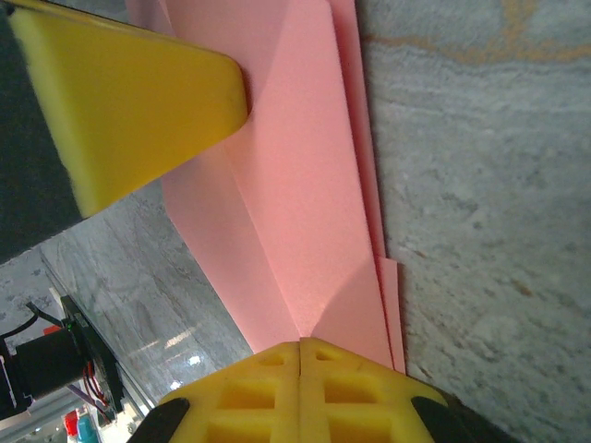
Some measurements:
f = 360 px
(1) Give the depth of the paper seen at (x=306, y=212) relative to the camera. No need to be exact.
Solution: 3 inches
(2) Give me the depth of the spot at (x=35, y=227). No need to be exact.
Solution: 3 inches
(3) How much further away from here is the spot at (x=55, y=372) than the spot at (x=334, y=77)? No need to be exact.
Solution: 12 inches
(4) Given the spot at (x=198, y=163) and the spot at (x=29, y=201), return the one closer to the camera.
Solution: the spot at (x=29, y=201)
